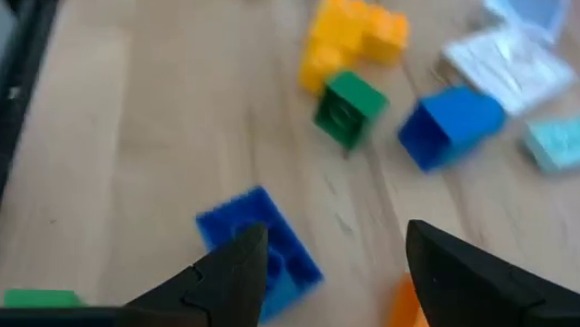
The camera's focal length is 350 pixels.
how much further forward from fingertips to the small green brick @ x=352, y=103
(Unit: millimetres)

Looking down the gripper's axis, the fingertips are behind the small green brick @ x=352, y=103 by 87 mm.

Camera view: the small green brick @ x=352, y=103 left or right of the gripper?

With the gripper as reference, the small green brick @ x=352, y=103 sits to the right.

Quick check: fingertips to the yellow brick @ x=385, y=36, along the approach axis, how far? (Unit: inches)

Along where the gripper points, the separation between its tips and the yellow brick @ x=385, y=36 is 6.2 in.

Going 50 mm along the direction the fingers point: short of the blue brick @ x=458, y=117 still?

yes

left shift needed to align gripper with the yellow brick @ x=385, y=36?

no

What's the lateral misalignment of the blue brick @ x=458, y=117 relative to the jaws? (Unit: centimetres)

The arm's lateral step to align the jaws with the blue brick @ x=458, y=117 is 7.3 cm to the right.

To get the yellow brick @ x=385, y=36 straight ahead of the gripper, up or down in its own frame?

In the gripper's frame, pointing straight at the yellow brick @ x=385, y=36 requires the gripper to move up.

